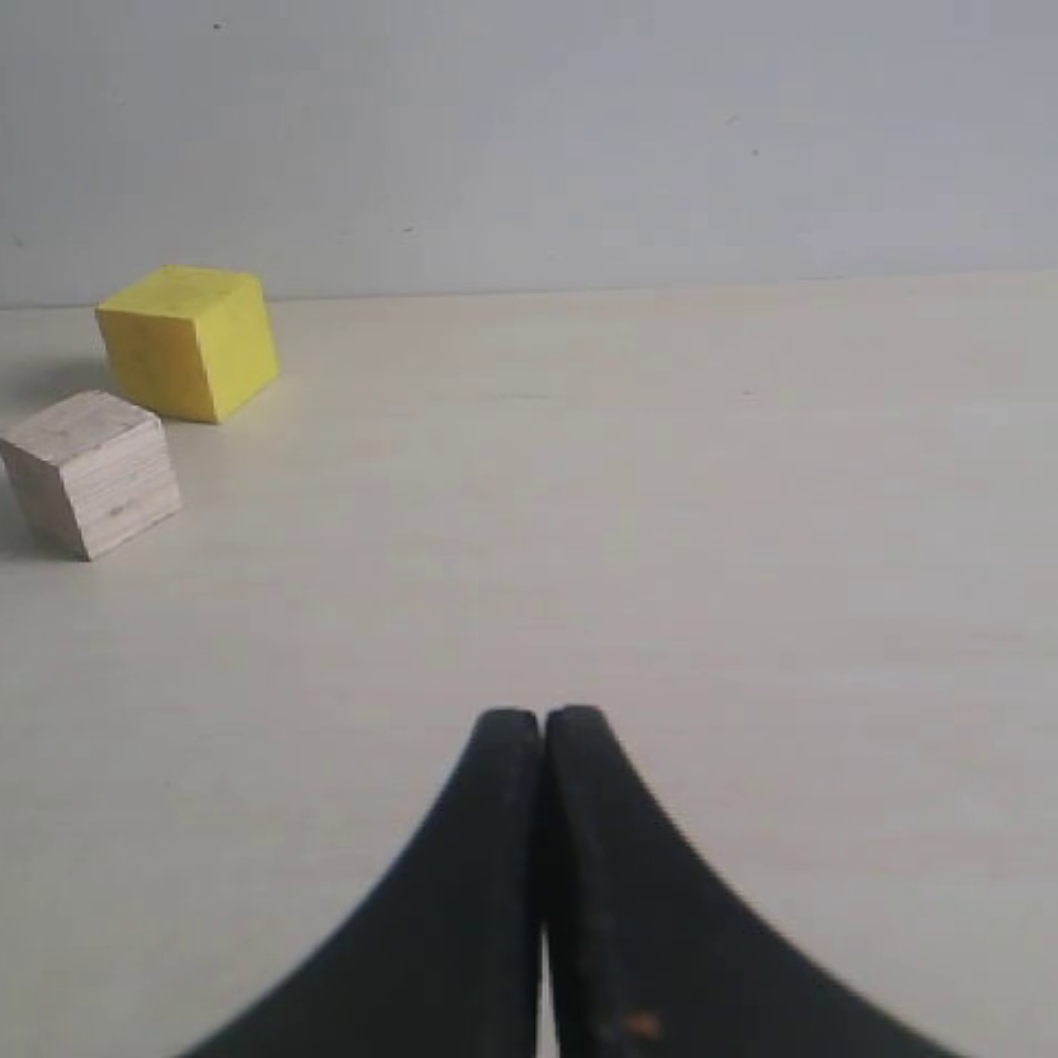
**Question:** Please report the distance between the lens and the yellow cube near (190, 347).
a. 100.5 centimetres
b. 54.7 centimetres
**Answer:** b

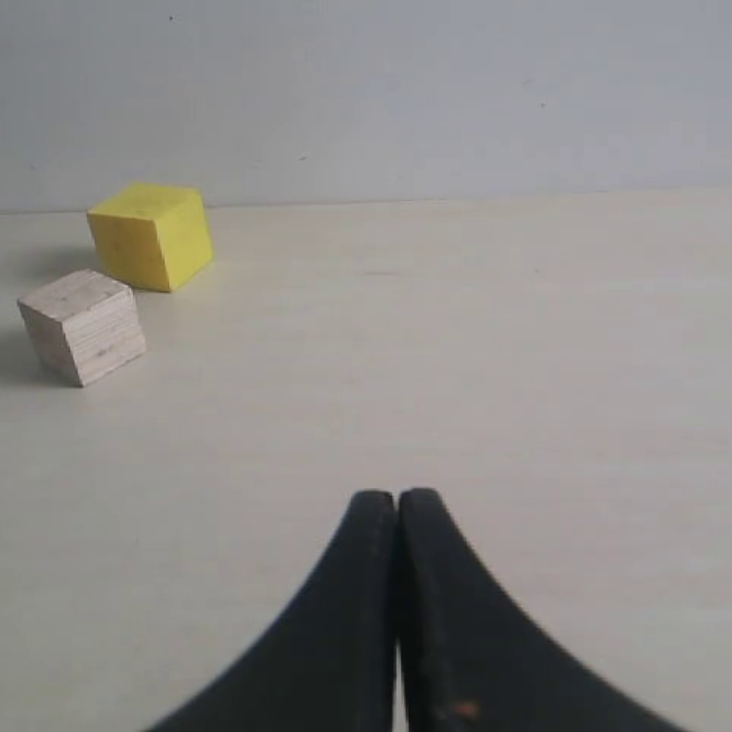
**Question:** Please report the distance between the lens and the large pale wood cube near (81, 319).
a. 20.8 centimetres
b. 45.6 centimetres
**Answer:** b

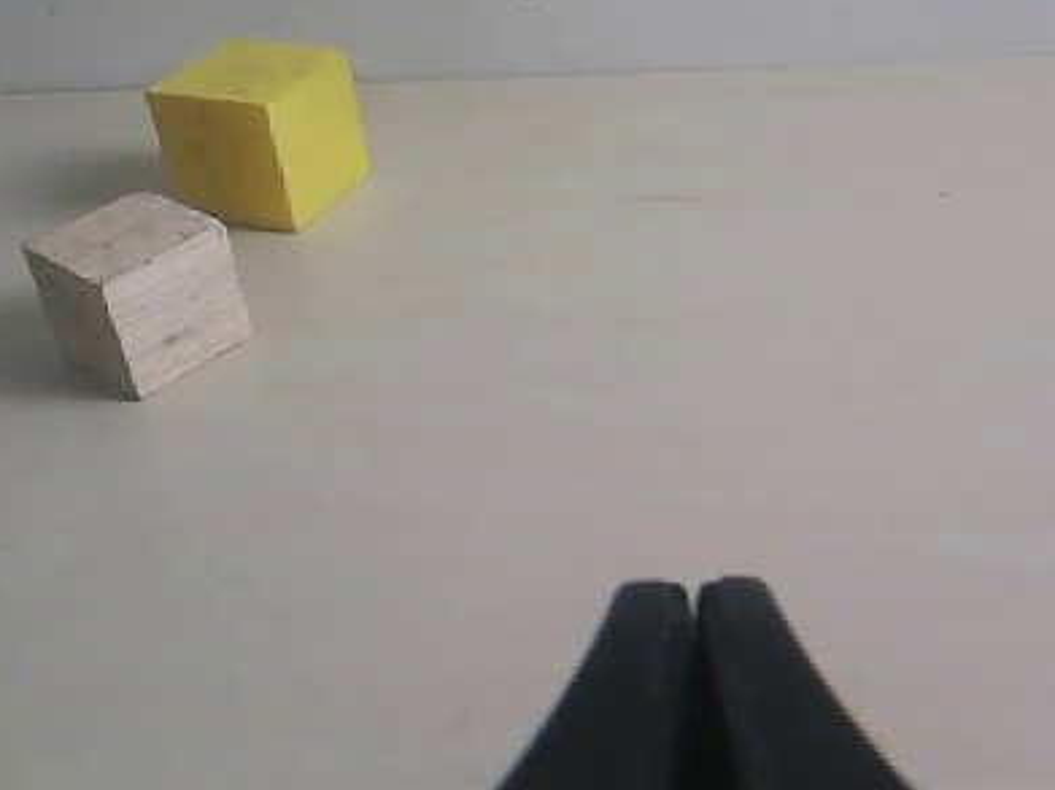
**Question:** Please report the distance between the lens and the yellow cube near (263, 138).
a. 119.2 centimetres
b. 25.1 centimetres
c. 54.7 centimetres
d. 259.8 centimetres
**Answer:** c

